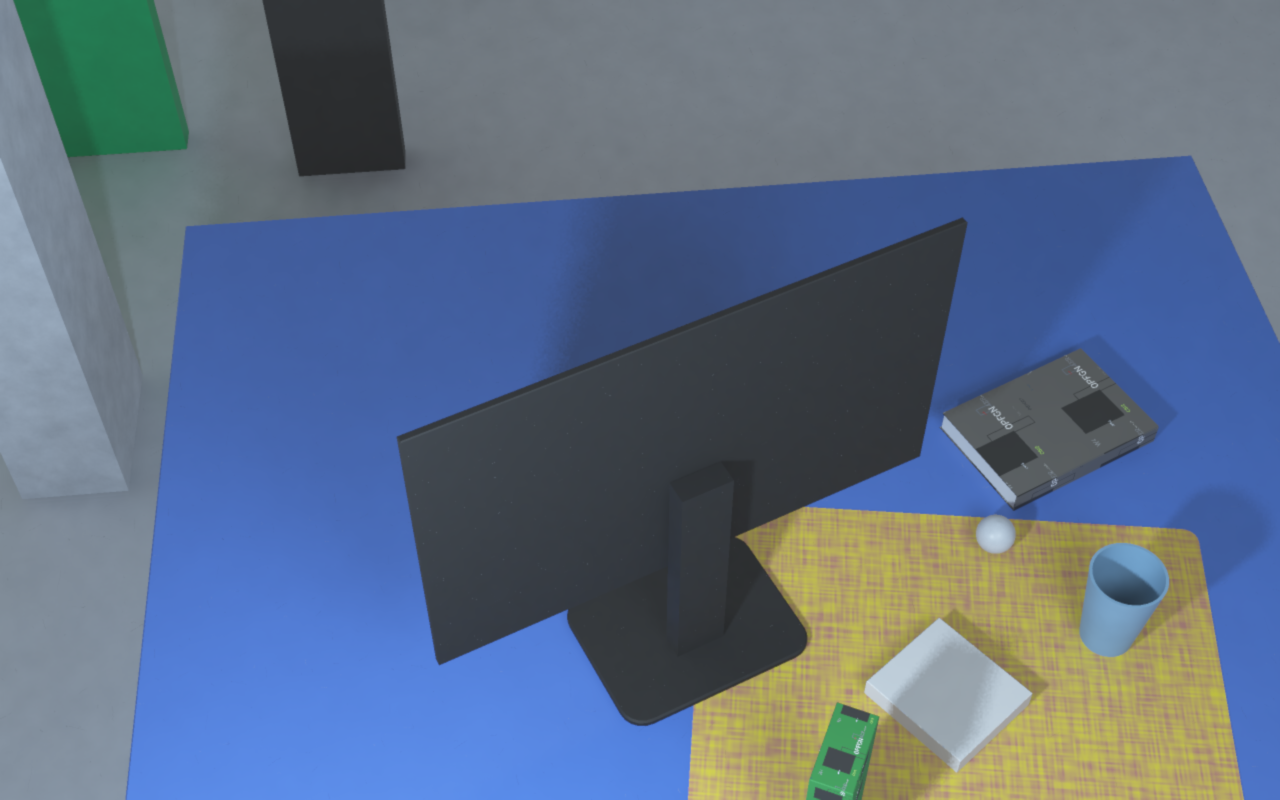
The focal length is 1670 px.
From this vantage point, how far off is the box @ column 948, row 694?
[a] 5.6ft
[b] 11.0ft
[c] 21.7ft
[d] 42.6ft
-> a
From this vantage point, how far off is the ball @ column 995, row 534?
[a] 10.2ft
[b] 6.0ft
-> b
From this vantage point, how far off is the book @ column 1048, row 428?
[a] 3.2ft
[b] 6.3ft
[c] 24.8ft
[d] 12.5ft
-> b
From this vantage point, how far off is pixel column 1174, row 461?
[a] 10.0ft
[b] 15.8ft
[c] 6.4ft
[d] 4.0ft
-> c
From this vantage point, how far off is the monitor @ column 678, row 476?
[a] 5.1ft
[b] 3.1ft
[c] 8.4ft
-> a
